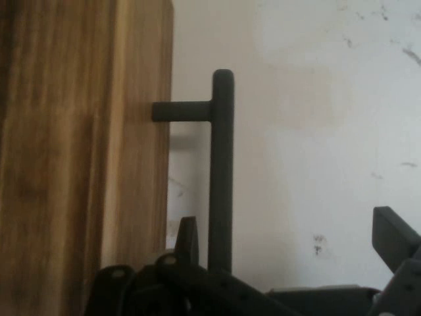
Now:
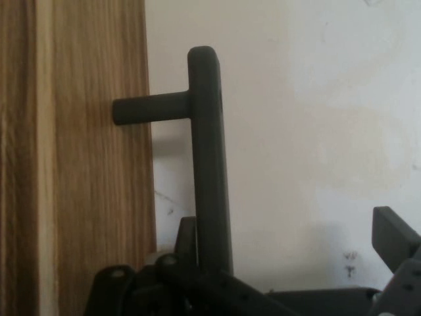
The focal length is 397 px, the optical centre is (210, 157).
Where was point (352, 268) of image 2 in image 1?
[319, 248]
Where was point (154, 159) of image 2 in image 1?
[170, 151]
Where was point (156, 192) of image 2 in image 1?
[169, 178]
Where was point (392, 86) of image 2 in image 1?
[361, 111]
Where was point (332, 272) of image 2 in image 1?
[303, 250]
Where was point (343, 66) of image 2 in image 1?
[325, 92]
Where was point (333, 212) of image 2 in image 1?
[308, 204]
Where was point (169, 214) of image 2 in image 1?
[179, 196]
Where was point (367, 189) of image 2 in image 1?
[335, 188]
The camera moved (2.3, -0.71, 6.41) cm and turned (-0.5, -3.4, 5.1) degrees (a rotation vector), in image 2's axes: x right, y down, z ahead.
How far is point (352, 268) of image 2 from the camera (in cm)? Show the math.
In image 1: (319, 248)
Lens distortion: small
Without the rotation = (319, 248) rotated by (0.5, 3.4, -5.1) degrees = (352, 235)
Parallax in y = 235 − 268 = -33 px
Pixels from centre = 235 − 157 = 78 px
Depth = (focal length × move down − pixels from centre × move ahead) ÷ parallax = (397 × (-0.71) − 78 × 6.41) ÷ (-33) = (-281.87 − 499.98) ÷ (-33) = -781.85 ÷ (-33) = 23.7 cm
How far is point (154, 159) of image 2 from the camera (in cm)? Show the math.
In image 1: (170, 151)
Lens distortion: small
Without the rotation = (170, 151) rotated by (0.5, 3.4, -5.1) degrees = (193, 150)
Parallax in x = 193 − 154 = 39 px
Pixels from centre = 193 − 210 = -17 px
Depth = (focal length × move right − pixels from centre × move ahead) ÷ parallax = (397 × 2.3 − (-17) × 6.41) ÷ 39 = (913.1 − (-108.97)) ÷ 39 = 1022.07 ÷ 39 = 26.2 cm
